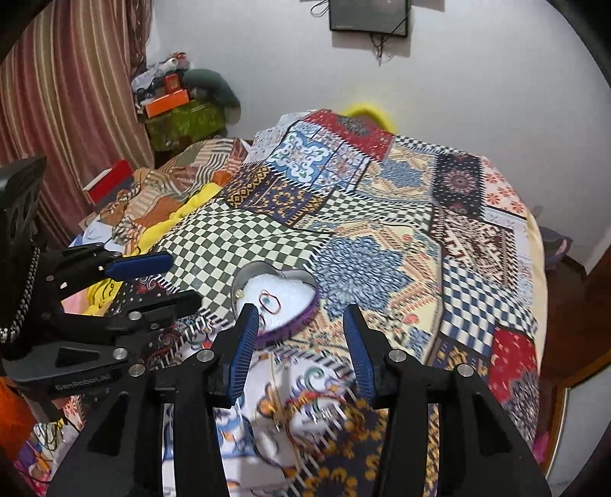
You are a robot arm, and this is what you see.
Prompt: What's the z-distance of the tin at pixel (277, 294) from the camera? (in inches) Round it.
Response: 10

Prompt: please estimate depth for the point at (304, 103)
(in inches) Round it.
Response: 49

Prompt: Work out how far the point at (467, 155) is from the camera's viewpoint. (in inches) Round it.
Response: 20

